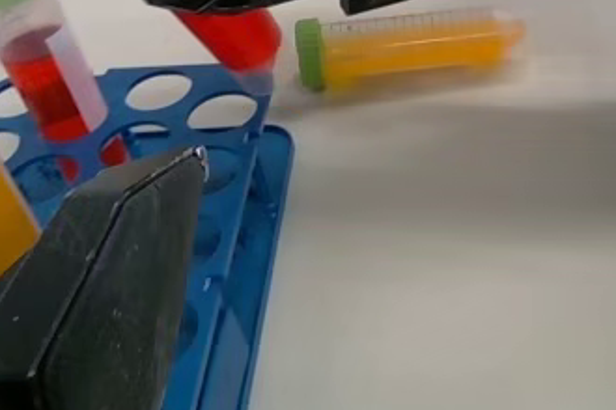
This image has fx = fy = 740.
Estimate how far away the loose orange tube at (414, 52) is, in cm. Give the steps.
True size ≈ 10.5 cm
Edges: (300, 58), (512, 48)
Size in pixels = √((512 − 300)² + (58 − 48)²) = 212 px
Distance = focal length × true size ÷ size in pixels = 740 × 10.5 ÷ 212 = 36.7 cm
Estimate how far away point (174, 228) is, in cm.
8.9
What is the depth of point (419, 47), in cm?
36.5
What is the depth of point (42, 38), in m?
0.260
